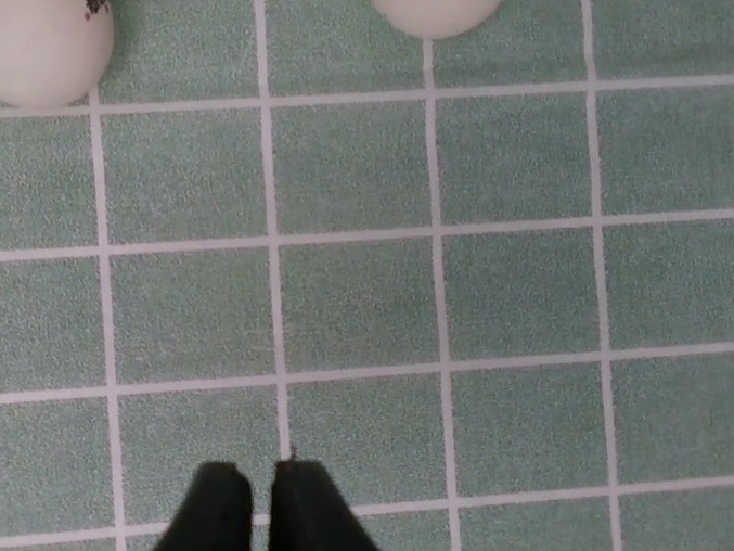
[INFO] depth reading for point column 428, row 212: 28cm
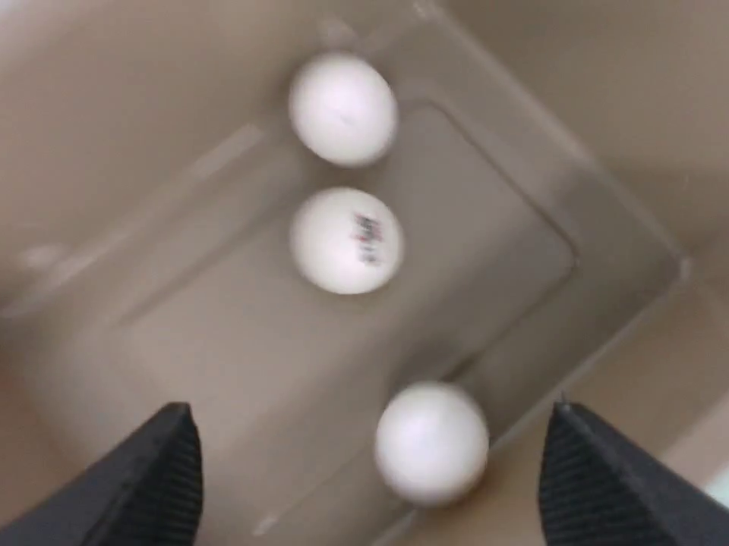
[INFO] depth reading for point column 712, row 75: 23cm
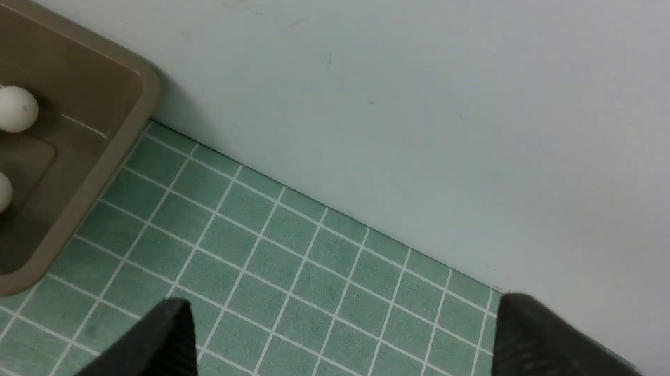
[INFO] depth reading for point column 646, row 125: 43cm
